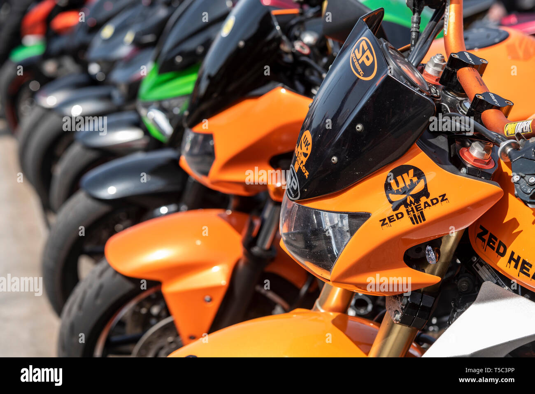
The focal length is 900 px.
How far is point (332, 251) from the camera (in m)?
1.242
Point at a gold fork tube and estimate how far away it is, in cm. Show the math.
Position in the image: (403, 333)
Opposite edges: (381, 356), (462, 229)
Apparent size = sqrt((462 - 381)^2 + (356 - 229)^2) = 151 px
Actual size ≈ 21.8 cm
Depth = focal length * actual size / apparent size = 900 * 21.8 / 151 = 129.9 cm
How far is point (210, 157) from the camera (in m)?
1.650
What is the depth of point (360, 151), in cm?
120.2
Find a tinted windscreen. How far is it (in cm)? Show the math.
Position in the image: (357, 119)
Opposite edges: (309, 197), (389, 54)
Apparent size = sqrt((389 - 309)^2 + (197 - 54)^2) = 164 px
Actual size ≈ 22.0 cm
Depth = focal length * actual size / apparent size = 900 * 22.0 / 164 = 120.7 cm
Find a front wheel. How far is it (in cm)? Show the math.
Position in the image: (80, 241)
Opposite edges: (45, 290), (110, 203)
Apparent size = sqrt((110 - 45)^2 + (290 - 203)^2) = 109 px
Actual size ≈ 27.0 cm
Depth = focal length * actual size / apparent size = 900 * 27.0 / 109 = 222.9 cm
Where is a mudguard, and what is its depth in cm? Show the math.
Position in the image: (291, 336)
Opposite edges: (169, 356), (417, 345)
Apparent size = sqrt((417 - 169)^2 + (356 - 345)^2) = 248 px
Actual size ≈ 37.5 cm
Depth = focal length * actual size / apparent size = 900 * 37.5 / 248 = 136.1 cm
